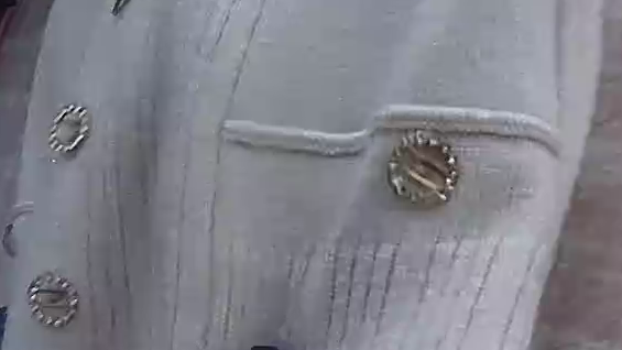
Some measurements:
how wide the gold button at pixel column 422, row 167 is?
0.5 inches

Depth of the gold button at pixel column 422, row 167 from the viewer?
4.2 inches

